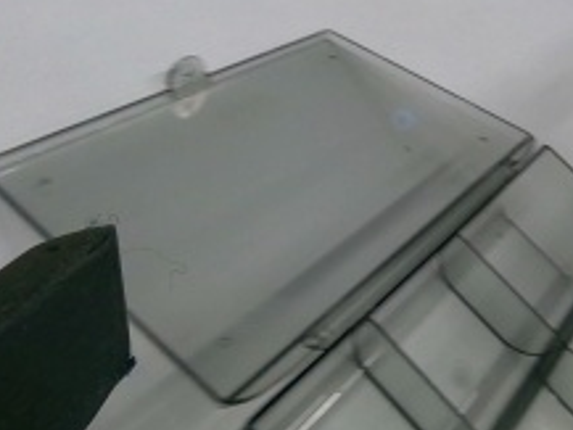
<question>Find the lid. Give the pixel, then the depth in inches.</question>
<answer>x=268, y=180, 9.4 inches</answer>
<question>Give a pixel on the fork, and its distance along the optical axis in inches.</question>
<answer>I can't find the fork in this picture.</answer>
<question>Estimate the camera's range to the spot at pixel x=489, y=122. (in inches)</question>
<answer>Looking through the camera, the spot at pixel x=489, y=122 is about 12.2 inches away.</answer>
